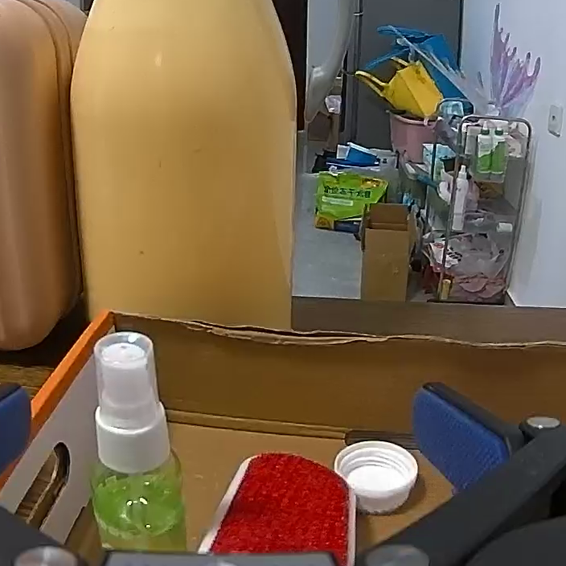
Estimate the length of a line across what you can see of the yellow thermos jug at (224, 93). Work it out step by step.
Physical size ≈ 14.7 cm
Edges: (71, 80), (323, 103)
Apparent size = sqrt((323 - 71)^2 + (103 - 80)^2) = 253 px
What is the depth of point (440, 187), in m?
2.011
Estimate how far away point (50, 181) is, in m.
0.344
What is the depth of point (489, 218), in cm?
186.2
